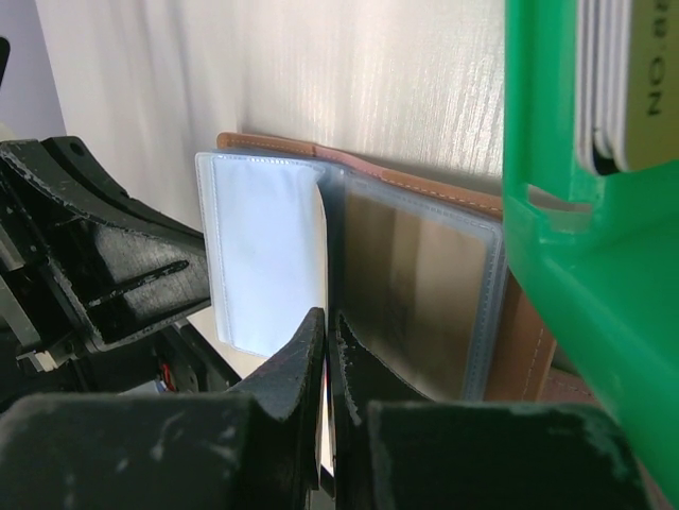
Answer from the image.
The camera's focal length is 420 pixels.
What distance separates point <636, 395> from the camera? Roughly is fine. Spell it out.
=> fifty millimetres
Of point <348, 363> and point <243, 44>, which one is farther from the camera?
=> point <243, 44>
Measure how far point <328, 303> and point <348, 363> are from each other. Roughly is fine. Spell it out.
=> sixty-eight millimetres
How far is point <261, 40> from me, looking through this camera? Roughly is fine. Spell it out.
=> one hundred sixty-eight millimetres
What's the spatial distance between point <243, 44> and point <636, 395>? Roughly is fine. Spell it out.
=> one hundred eighty-five millimetres
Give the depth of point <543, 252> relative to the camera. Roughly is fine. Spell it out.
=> seventy-two millimetres
